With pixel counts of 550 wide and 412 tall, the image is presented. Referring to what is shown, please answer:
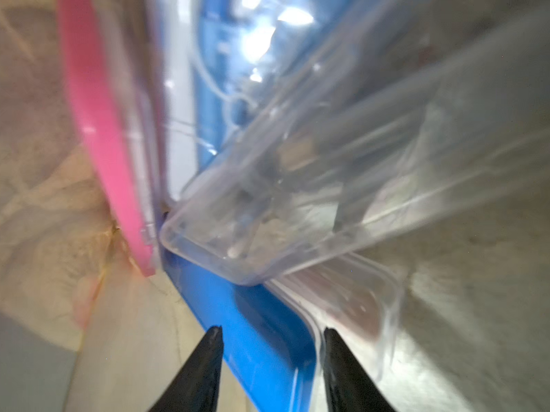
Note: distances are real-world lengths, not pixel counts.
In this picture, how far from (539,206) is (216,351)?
0.113 m

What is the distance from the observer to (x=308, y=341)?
0.326 feet

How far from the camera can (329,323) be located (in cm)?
12.1

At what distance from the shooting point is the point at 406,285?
10.6cm

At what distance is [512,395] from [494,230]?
0.065 m

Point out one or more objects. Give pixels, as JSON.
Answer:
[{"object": "pink-edged case", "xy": [107, 143]}, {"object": "clear case", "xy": [277, 214]}]

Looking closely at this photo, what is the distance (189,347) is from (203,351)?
0.100 meters

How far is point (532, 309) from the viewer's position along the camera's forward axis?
7.8 cm

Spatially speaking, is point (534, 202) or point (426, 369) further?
point (426, 369)

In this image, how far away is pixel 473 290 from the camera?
0.291 ft

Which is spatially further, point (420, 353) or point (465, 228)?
point (420, 353)

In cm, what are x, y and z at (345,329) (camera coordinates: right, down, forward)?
(3.8, 6.1, 12.2)

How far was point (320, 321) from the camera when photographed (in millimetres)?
120

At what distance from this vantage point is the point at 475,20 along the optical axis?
64mm

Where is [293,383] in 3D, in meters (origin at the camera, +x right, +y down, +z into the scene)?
(0.008, 0.067, 0.094)

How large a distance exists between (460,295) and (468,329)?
1.4 centimetres

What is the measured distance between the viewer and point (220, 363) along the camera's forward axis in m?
0.089
